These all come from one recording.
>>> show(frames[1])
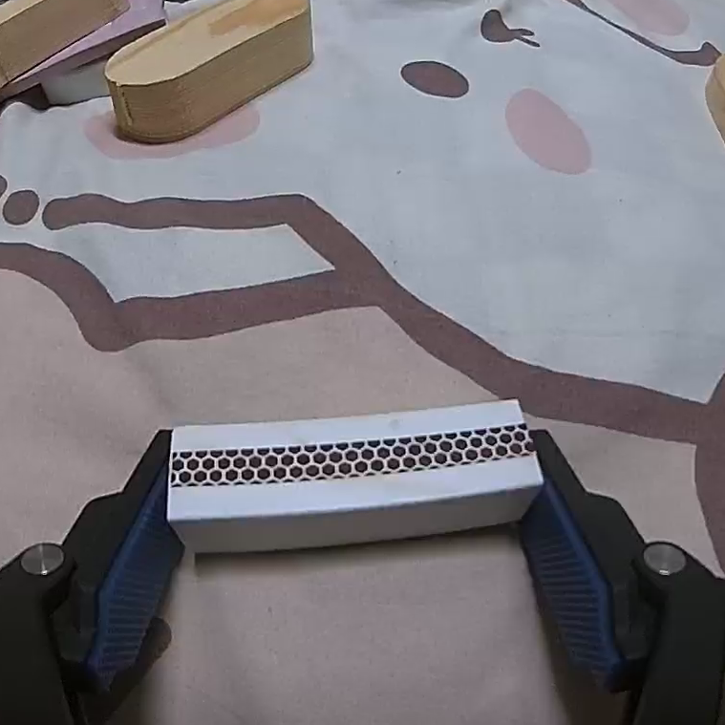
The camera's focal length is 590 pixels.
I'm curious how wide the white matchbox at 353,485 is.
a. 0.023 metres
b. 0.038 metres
a. 0.023 metres
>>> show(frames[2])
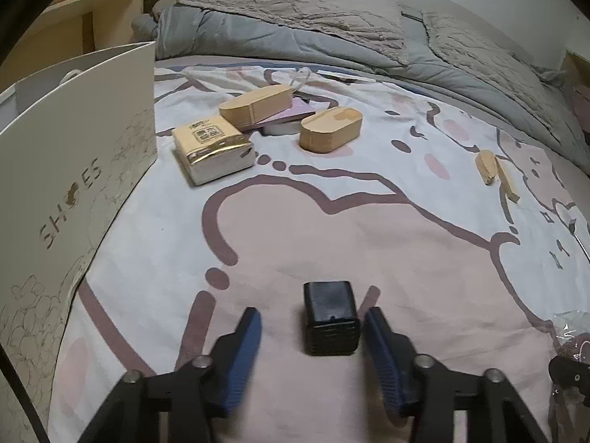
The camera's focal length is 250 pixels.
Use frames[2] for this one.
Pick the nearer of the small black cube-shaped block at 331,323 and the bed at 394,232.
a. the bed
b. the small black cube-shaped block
b. the small black cube-shaped block
